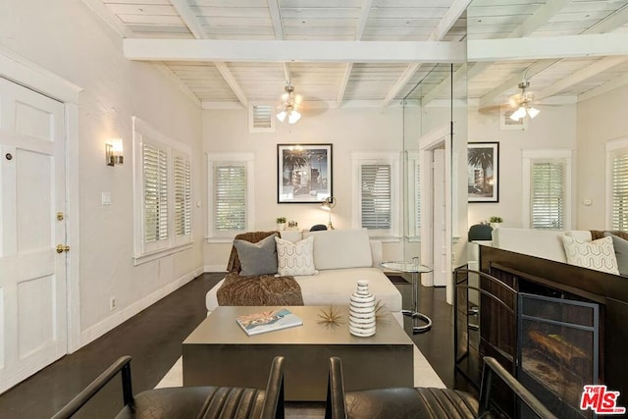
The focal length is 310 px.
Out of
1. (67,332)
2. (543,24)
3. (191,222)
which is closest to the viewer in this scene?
(543,24)

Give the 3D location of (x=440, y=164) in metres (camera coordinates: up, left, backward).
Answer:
(0.68, -1.90, -4.74)

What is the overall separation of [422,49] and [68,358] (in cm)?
445

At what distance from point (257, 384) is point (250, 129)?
4.78 m

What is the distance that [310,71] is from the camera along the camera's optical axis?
14.6ft

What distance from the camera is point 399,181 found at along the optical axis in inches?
229

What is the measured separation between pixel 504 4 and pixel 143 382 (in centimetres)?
379

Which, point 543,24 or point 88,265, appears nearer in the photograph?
point 543,24

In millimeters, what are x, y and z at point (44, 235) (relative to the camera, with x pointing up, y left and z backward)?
(-208, 2110, -2459)

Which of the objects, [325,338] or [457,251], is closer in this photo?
[325,338]

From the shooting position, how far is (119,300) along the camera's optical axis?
331 centimetres

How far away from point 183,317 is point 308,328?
203cm

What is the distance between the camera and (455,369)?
2365mm

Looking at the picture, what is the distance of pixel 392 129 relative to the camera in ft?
19.2

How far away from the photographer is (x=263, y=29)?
341 centimetres

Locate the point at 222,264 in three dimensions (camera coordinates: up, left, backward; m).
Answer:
(-1.03, 1.71, -5.86)

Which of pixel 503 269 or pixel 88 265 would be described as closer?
pixel 503 269

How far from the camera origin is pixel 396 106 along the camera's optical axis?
583cm

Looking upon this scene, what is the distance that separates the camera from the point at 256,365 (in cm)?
189

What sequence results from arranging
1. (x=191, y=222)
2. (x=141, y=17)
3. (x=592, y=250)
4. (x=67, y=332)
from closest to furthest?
(x=592, y=250)
(x=67, y=332)
(x=141, y=17)
(x=191, y=222)

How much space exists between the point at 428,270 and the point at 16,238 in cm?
348

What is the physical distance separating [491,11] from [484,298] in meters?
2.30

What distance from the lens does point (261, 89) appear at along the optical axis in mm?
5180
